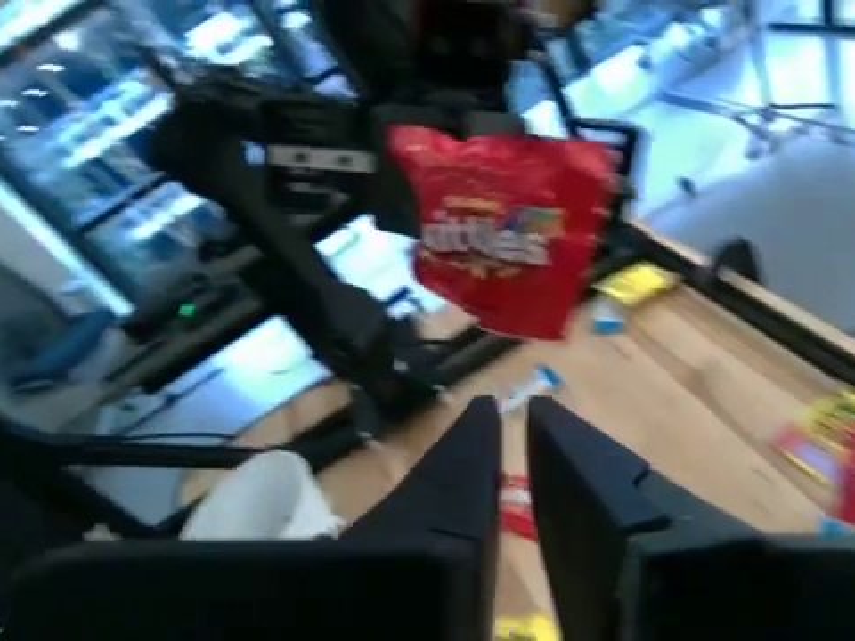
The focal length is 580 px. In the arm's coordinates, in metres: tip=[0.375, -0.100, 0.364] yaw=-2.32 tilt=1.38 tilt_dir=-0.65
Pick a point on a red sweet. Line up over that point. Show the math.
Red sweet: at (513, 189)
Spot straight below the gripper: below the picture
Offset right in the picture ~ 0.008 m
Offset up in the picture ~ 0.097 m
Picture right, in the arm's axes = (cos(yaw), sin(yaw)) = (cos(-2.32), sin(-2.32)) = (-0.681, -0.732)
Picture up, in the arm's axes = (-sin(yaw), cos(yaw)) = (0.732, -0.681)
Move = offset right * picture right + offset up * picture up = 0.008 * (-0.681, -0.732) + 0.097 * (0.732, -0.681) = (0.066, -0.072) m
Goal = tip + move = (0.375, -0.100) + (0.066, -0.072) = (0.441, -0.172) m
Distance to move = sqrt(0.066**2 + (-0.072)**2) = 0.098 m
Already lined up (within 0.02 m)? 0.098 >= 0.02, so no
